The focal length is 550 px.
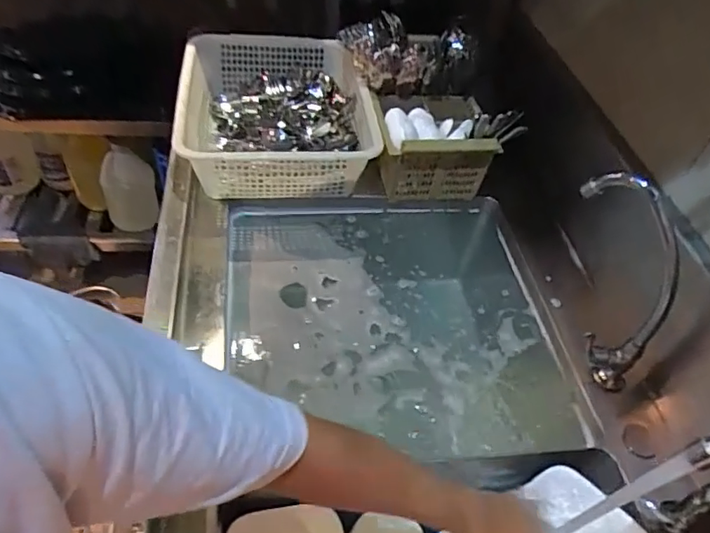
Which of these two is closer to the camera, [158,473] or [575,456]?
[158,473]

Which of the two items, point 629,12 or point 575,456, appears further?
point 629,12

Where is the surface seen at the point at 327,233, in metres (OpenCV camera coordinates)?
(-0.052, -0.061, 1.021)

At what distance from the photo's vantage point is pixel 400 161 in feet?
3.122

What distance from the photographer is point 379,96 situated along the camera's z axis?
1.073 m

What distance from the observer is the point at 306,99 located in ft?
3.693

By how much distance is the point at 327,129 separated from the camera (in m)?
1.080

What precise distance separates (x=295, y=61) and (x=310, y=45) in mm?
52

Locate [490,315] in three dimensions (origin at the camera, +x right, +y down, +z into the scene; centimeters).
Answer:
(22.8, 8.3, 91.7)

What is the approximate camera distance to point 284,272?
0.945 m

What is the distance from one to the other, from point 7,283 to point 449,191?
870 millimetres

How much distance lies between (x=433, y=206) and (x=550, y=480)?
566 mm

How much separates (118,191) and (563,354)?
1.378 metres

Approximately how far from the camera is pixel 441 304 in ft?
3.030

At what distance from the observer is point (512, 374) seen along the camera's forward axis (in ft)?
2.752

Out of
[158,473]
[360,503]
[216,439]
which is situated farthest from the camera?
[360,503]

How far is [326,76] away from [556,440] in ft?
2.815

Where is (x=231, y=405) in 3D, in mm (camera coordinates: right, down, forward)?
(-82, 93, 364)

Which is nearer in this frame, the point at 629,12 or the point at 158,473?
the point at 158,473

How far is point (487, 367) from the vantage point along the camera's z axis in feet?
2.779

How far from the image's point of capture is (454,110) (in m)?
1.128

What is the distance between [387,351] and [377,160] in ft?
1.079

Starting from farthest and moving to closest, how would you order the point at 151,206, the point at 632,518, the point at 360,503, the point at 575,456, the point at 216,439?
the point at 151,206 > the point at 575,456 > the point at 632,518 > the point at 360,503 > the point at 216,439
